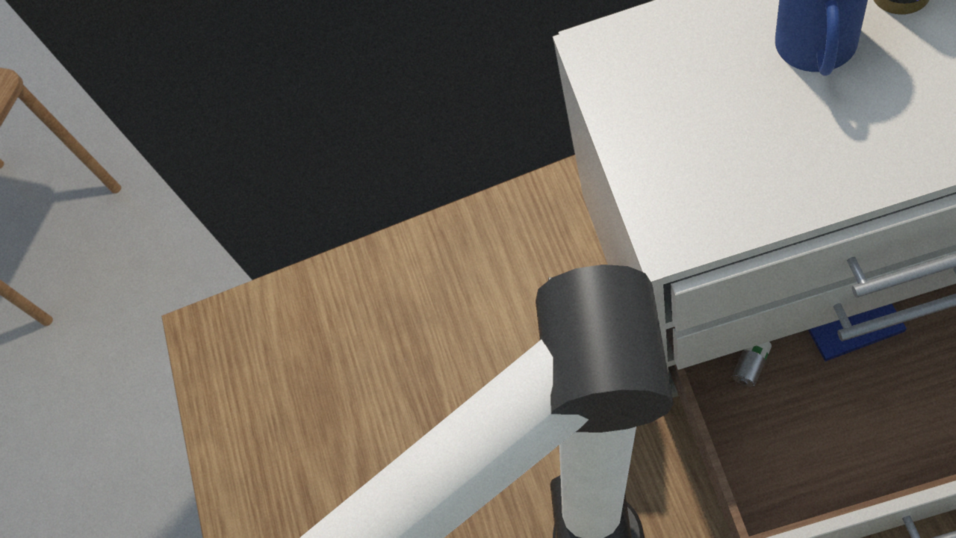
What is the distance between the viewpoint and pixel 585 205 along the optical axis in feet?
4.08

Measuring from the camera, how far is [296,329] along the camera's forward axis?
48.86 inches

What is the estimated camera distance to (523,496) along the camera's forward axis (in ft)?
3.59

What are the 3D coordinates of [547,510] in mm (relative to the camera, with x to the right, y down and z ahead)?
(75, 261, 1082)

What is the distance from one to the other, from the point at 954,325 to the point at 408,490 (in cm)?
74.2

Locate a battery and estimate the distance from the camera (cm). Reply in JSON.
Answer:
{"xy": [750, 365], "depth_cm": 106.8}

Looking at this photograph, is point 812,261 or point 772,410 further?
point 772,410

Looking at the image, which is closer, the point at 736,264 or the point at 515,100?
the point at 736,264

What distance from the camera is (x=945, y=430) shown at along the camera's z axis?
1026 mm

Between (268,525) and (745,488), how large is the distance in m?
0.53

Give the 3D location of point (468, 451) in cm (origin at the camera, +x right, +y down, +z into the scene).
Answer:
(-0.5, 10.5, 57.4)

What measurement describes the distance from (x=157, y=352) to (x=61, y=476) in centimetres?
34.0

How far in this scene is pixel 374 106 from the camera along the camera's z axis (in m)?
1.58

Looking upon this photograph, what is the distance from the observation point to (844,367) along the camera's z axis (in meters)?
1.07

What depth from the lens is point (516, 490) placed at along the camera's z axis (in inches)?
43.26

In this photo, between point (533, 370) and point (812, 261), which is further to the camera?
point (812, 261)

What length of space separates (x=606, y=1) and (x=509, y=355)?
65.4cm

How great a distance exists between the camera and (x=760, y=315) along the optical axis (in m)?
0.94
